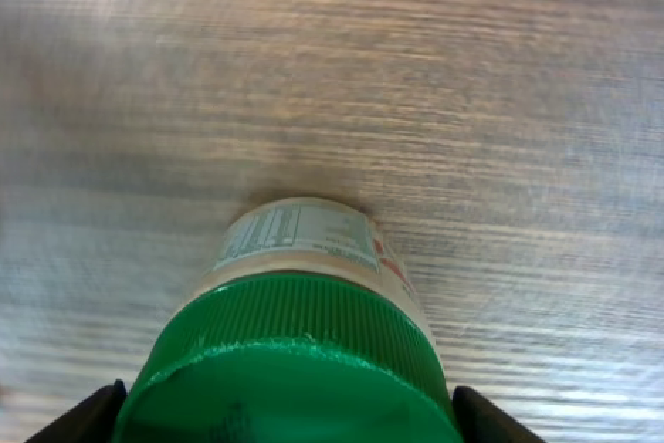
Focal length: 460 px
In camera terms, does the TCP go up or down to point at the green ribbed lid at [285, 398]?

Up, as the camera sees it.

